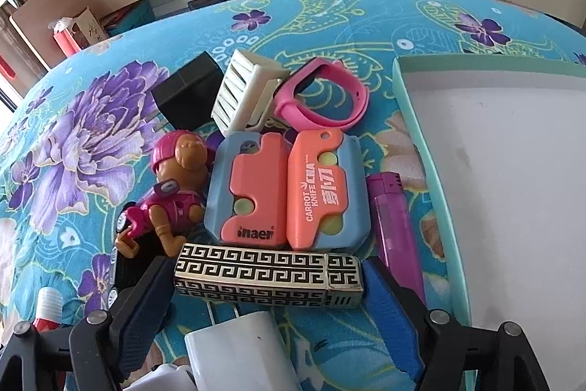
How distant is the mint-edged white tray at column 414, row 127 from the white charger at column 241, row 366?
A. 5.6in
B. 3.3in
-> A. 5.6in
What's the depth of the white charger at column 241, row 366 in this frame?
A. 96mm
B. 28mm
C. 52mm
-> A. 96mm
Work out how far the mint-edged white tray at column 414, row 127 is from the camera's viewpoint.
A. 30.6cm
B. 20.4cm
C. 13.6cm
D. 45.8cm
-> C. 13.6cm
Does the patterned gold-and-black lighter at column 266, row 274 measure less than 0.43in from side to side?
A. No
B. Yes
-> A. No
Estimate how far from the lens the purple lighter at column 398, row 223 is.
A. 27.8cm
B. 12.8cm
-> B. 12.8cm
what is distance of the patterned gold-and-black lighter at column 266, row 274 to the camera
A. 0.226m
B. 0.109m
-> B. 0.109m
